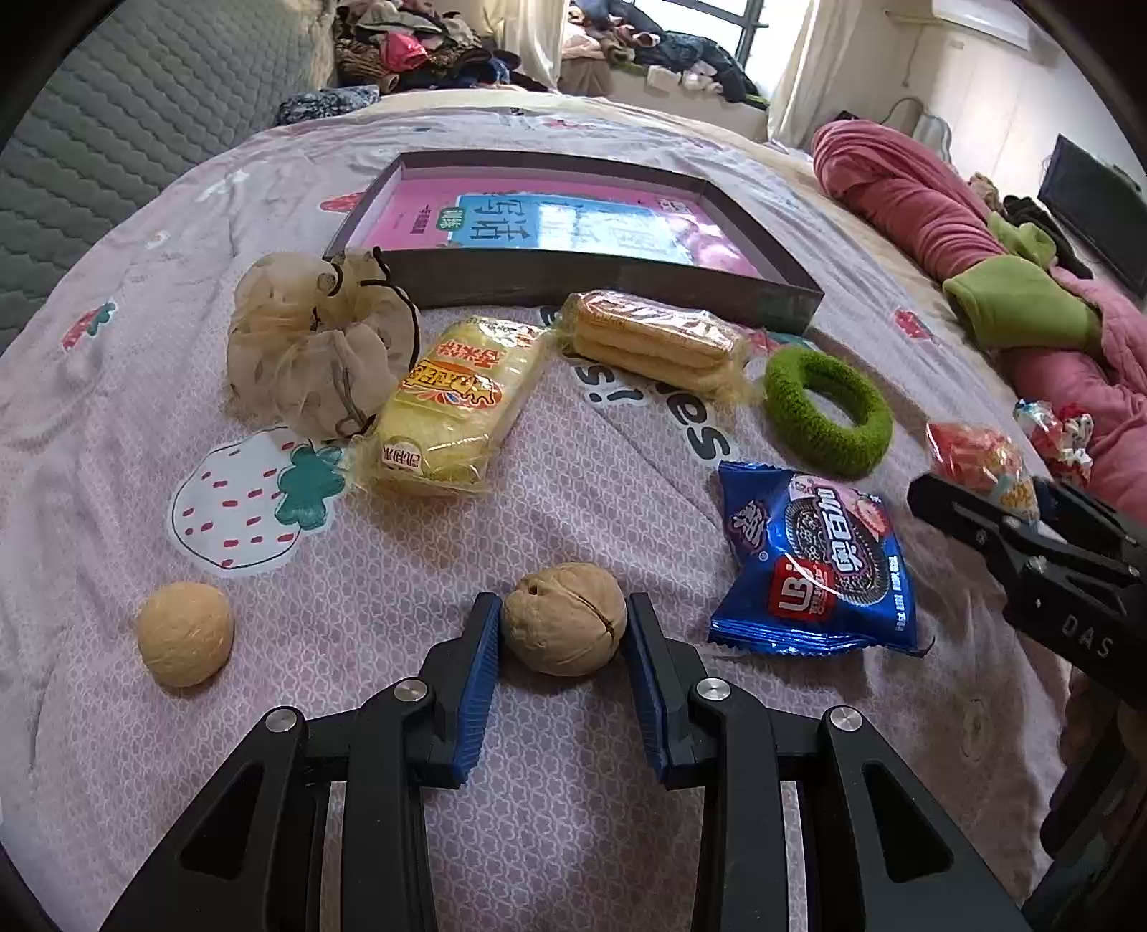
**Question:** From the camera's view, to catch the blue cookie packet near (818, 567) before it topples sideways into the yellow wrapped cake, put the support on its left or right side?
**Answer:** left

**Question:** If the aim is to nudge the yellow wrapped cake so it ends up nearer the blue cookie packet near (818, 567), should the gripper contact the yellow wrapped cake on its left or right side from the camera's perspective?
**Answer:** left

